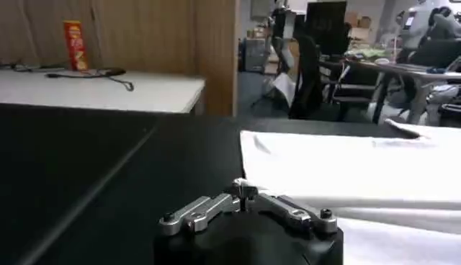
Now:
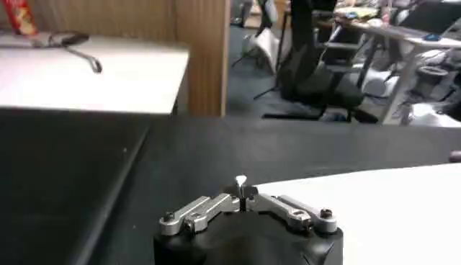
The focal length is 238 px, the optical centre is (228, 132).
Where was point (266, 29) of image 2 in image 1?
[283, 73]
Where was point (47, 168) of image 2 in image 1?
[90, 136]
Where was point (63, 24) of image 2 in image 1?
[107, 63]
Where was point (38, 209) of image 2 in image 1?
[82, 153]
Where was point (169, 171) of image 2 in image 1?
[176, 140]
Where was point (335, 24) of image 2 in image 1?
[344, 64]
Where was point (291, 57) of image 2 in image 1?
[302, 92]
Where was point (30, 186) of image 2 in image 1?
[78, 143]
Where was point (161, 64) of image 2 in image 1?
[181, 87]
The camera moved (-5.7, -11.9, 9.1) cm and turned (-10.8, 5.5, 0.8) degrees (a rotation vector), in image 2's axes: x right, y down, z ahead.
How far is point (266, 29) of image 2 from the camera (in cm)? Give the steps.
Same point in image 1: (283, 73)
Lens distortion: small
Corrected for the turn = (283, 73) rotated by (10.8, -5.5, -0.8) degrees = (261, 23)
Disparity in y = 23 − 29 = -6 px, too small to triangulate
Depth ≈ 321.8 cm
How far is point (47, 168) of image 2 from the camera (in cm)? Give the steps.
Same point in image 1: (90, 136)
Lens distortion: small
Corrected for the turn = (90, 136) rotated by (10.8, -5.5, -0.8) degrees = (55, 92)
Disparity in y = 92 − 168 = -76 px
Pixels from centre = 92 − 132 = -40 px
Depth = (focal length × move down − pixels from centre × move ahead) ÷ disparity = (238 × (-11.9) − (-40) × 9.1) ÷ (-76) = (-2832.2 − (-364)) ÷ (-76) = -2468.2 ÷ (-76) = 32.5 cm
